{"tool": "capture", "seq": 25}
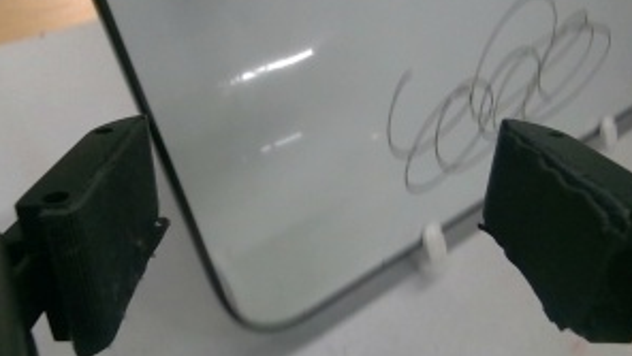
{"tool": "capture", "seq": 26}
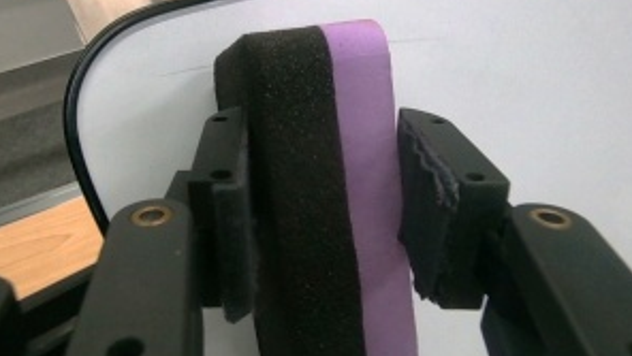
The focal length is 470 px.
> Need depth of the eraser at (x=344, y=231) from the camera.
About 106 millimeters
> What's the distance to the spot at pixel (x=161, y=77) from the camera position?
About 121 millimeters
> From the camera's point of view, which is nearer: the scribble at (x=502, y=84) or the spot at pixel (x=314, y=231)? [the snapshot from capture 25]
The spot at pixel (x=314, y=231)
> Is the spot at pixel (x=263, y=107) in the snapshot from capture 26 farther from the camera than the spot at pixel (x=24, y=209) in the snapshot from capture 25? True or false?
True
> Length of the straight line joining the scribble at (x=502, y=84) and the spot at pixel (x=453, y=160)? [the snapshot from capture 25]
About 55 millimeters
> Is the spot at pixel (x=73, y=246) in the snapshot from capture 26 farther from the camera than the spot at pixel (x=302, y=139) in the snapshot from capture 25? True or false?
True
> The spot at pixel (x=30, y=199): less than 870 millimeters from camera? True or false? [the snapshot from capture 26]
False
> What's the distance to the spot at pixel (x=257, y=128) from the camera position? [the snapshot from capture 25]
About 192 millimeters
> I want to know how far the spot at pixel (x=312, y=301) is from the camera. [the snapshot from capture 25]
About 225 millimeters
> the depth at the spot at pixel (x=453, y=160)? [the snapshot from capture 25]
About 261 millimeters
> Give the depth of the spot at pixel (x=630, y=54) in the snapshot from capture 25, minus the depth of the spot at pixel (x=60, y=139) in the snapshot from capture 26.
-994 millimeters
